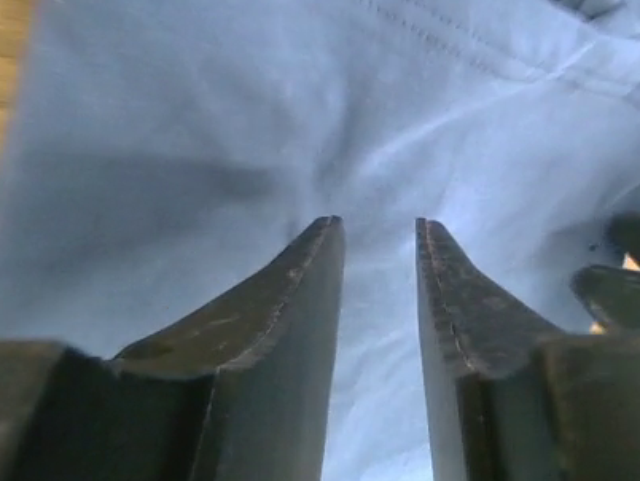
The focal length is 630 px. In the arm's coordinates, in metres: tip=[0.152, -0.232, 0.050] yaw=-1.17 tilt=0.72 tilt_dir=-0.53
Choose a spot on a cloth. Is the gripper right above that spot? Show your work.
Cloth: pixel (296, 24)
Where the gripper would land: (300, 168)
Gap right in the image ≈ 0.003 m
Gap up in the image ≈ 0.042 m
Image right, in the arm's axes = (cos(yaw), sin(yaw)) = (cos(-1.17), sin(-1.17)) = (0.390, -0.921)
Image up, in the arm's axes = (-sin(yaw), cos(yaw)) = (0.921, 0.390)
Move = gap right × image right + gap up × image up = 0.003 × (0.390, -0.921) + 0.042 × (0.921, 0.390) = (0.040, 0.014) m
New position = tip + move = (0.152, -0.232) + (0.040, 0.014) = (0.192, -0.218) m
Length of the move = √(0.040² + 0.014²) = 0.042 m
Lined up (within 0.02 m)? 0.042 ≥ 0.02, so no
